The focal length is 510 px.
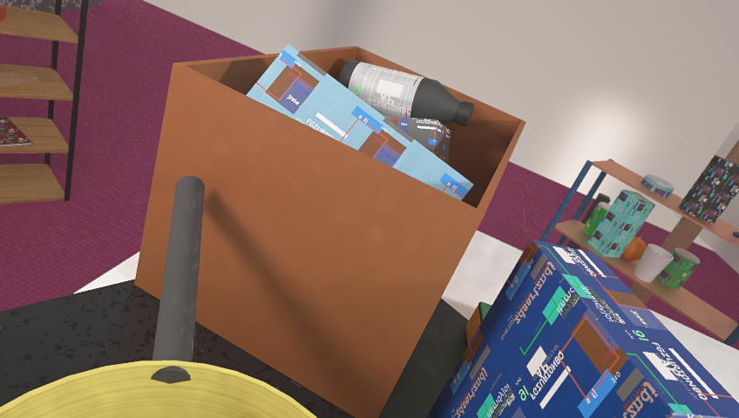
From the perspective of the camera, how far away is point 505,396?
0.367 meters

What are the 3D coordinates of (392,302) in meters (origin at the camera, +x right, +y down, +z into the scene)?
(0.018, 0.072, 0.389)

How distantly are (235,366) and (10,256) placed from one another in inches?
65.38

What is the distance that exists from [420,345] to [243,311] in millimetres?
207

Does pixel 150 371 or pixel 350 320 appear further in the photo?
pixel 350 320

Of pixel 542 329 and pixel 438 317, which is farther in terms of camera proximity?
pixel 438 317

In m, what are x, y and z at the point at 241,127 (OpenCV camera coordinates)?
(-0.097, -0.062, 0.386)

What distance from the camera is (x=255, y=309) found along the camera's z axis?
1.445 ft

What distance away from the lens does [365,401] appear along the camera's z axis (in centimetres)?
43.0

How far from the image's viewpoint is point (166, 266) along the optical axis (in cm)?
33.9

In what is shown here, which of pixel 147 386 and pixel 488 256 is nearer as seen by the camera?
pixel 147 386

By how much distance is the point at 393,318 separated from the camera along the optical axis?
0.393 metres

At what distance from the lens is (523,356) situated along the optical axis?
35.8cm

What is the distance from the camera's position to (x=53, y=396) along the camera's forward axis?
0.820ft

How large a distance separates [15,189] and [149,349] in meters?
1.976

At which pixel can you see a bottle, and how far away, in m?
(404, 94), 0.617 m

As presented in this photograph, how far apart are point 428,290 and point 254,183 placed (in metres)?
0.157

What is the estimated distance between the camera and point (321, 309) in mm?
415
